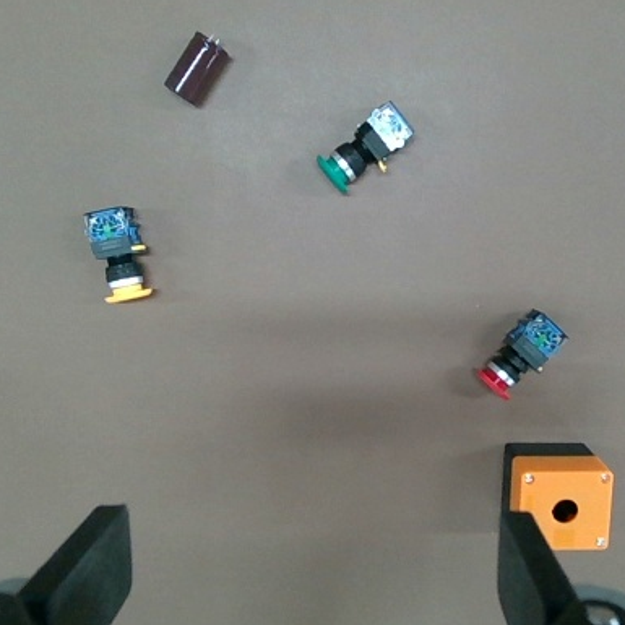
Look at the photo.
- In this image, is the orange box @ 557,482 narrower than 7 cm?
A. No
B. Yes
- A. No
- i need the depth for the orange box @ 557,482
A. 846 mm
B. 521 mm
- B. 521 mm
